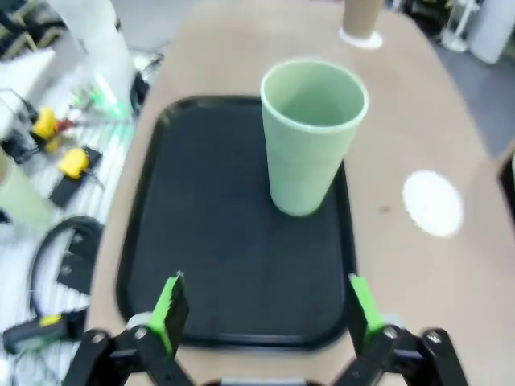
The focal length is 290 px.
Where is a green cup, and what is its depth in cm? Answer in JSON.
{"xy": [313, 133], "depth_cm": 19.8}
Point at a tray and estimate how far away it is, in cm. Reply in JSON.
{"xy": [210, 242], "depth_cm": 32.7}
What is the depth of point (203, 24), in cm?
55.8
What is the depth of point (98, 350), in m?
0.080
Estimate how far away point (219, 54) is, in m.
0.497
